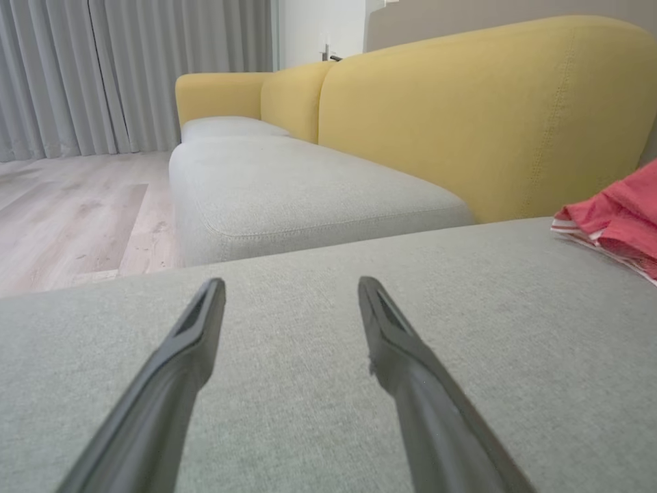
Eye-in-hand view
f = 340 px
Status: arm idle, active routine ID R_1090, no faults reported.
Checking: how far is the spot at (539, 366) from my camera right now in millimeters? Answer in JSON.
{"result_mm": 210}
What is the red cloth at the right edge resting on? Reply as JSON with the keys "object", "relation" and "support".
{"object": "red cloth", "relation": "on", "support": "grey sofa seat"}
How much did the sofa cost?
I can't tell the sofa's price from a photo.
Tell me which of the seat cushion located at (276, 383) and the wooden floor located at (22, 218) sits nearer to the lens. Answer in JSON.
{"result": "seat cushion"}
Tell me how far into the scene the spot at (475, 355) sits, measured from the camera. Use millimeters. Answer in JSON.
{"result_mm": 215}
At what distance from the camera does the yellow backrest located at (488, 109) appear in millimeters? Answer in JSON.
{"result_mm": 722}
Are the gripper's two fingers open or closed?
Open
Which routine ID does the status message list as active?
The active routine ID is R_1090.
